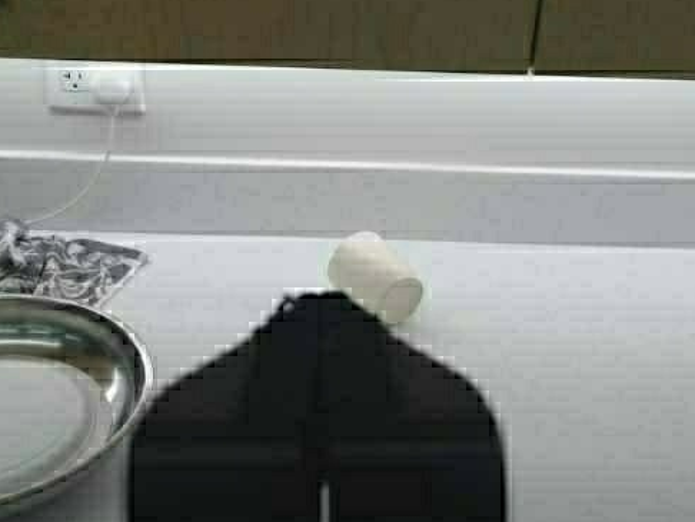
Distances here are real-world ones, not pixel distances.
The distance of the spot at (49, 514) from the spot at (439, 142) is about 54.9 cm.
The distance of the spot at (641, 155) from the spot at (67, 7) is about 63.8 cm.
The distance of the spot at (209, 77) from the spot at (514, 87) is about 32.0 cm.
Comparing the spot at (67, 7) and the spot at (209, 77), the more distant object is the spot at (209, 77).
